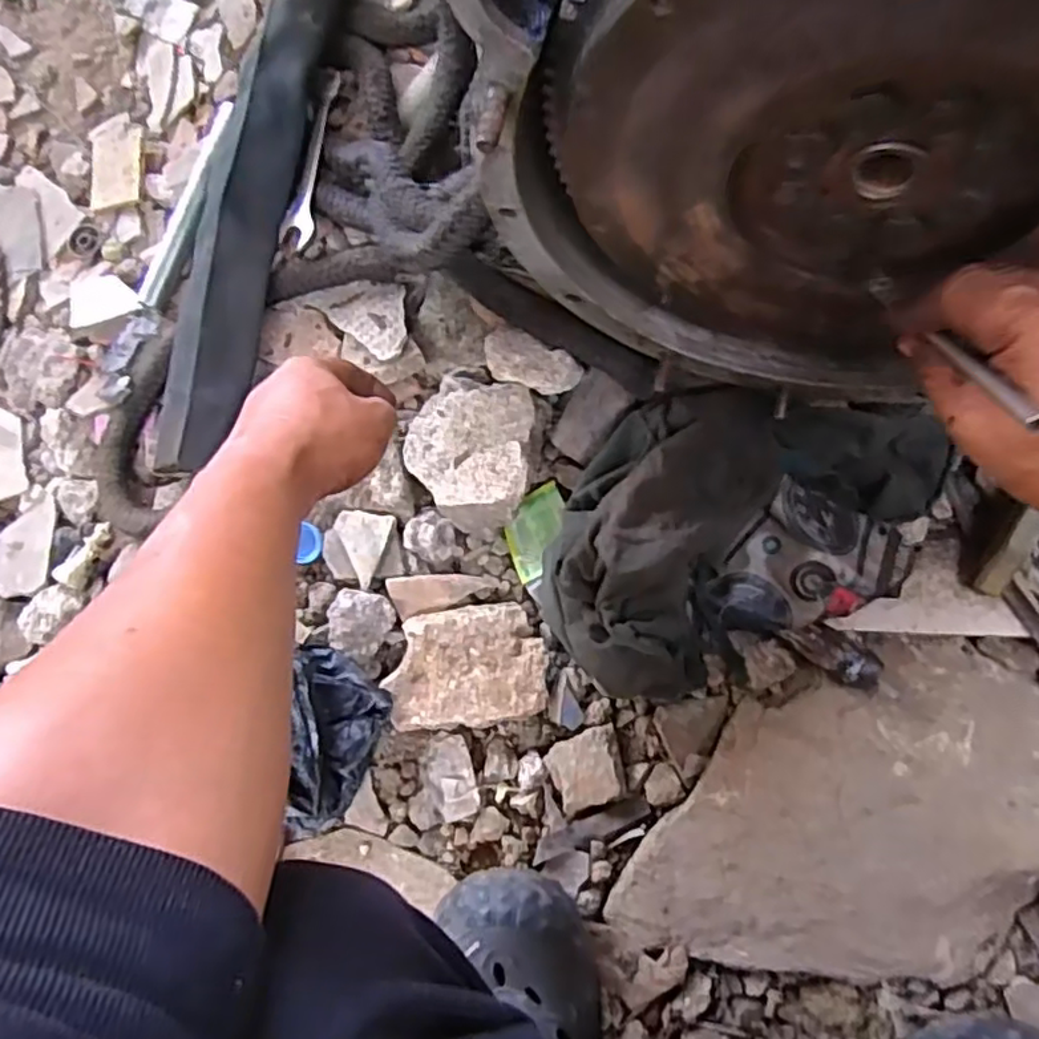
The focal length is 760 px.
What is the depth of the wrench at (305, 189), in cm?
61.5
